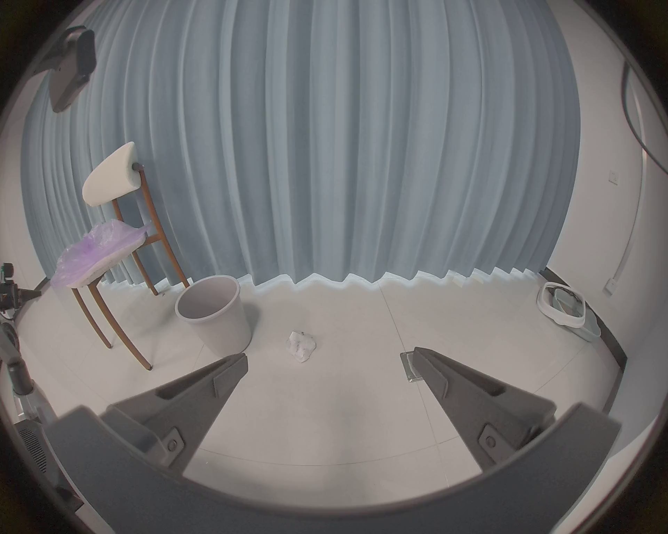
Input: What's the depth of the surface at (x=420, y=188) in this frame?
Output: 691 millimeters.
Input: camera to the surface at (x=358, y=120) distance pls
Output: 556 millimeters.
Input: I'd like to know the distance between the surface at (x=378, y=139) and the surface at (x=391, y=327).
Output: 744 millimeters.
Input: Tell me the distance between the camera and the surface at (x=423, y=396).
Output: 463 millimeters.
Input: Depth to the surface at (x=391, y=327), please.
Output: 708 millimeters.
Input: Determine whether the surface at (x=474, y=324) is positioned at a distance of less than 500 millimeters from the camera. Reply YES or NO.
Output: NO.
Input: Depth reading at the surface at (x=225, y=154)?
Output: 615 millimeters.
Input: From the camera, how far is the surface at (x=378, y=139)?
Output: 583 millimeters.
